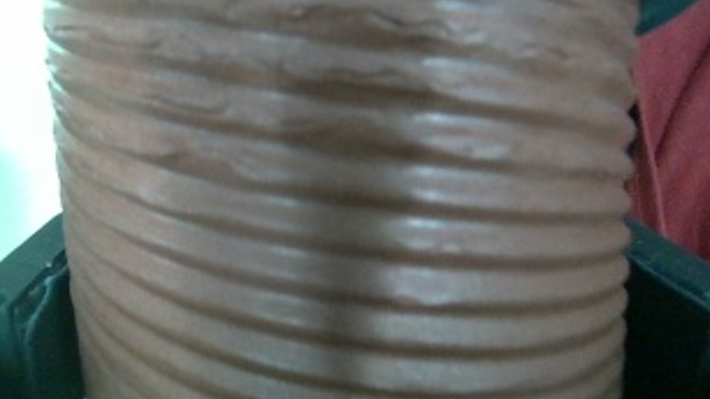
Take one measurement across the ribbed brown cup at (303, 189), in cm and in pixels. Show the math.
Physical size ≈ 6.4 cm
Edge pixels: (63, 189), (620, 189)
Apparent size = 620 - 63 = 557 px
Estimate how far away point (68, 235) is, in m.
0.064
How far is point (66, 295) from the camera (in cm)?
7.1
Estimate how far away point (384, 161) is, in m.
0.046
